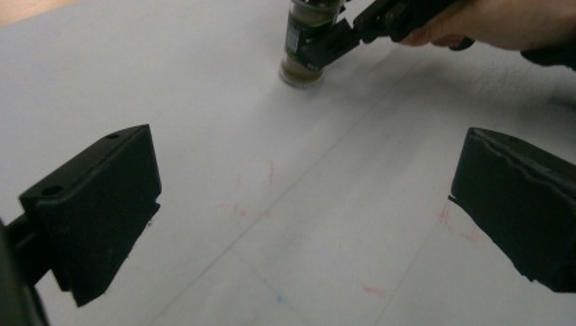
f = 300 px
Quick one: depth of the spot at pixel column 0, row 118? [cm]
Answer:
21.4 cm
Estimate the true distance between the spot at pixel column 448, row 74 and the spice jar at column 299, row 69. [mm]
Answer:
162 mm
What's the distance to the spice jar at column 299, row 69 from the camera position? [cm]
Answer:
24.8 cm
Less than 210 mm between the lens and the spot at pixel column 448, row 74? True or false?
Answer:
false
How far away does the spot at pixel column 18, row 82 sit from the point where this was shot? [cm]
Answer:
23.4 cm
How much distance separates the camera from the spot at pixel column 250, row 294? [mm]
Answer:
169 mm
